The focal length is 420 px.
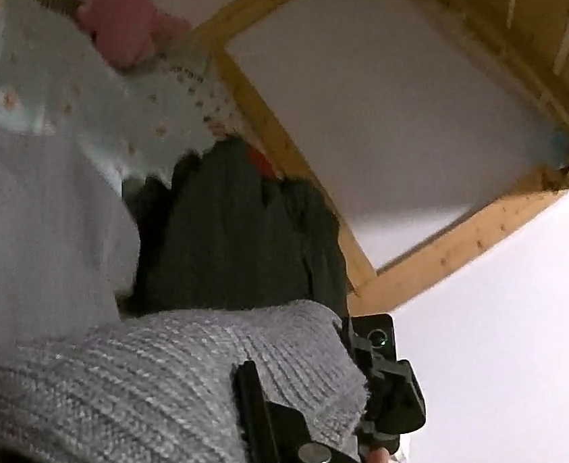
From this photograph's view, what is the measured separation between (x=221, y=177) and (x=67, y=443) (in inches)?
17.05

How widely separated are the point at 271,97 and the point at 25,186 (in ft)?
3.968

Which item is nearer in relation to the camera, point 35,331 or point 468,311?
point 35,331

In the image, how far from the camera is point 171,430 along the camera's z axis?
7.0cm

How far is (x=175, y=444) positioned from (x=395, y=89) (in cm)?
140.1

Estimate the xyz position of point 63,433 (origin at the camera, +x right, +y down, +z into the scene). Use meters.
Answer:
(-0.040, 0.037, 0.062)

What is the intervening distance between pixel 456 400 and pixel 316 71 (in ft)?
3.726

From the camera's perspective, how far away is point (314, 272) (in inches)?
21.91

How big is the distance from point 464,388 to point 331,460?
3.512 feet

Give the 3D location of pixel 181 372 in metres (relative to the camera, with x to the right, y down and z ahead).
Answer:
(-0.022, 0.031, 0.086)

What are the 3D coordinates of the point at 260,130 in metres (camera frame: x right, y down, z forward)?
(-0.073, -0.349, 1.404)

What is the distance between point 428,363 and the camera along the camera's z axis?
1.006 meters

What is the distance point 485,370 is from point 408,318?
26.2 centimetres

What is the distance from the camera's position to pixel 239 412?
0.286ft

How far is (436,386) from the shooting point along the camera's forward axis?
991 millimetres

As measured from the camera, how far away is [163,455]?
0.066m

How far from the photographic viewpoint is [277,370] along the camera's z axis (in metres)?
0.124

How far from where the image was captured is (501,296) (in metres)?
0.970

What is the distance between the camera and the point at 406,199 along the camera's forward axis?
121.3 cm

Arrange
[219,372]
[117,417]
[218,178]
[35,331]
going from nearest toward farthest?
[117,417]
[219,372]
[35,331]
[218,178]

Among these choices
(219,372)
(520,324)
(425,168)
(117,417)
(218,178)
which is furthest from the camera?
(425,168)

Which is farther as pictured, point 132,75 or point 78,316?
point 132,75

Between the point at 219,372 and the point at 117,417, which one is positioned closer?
the point at 117,417
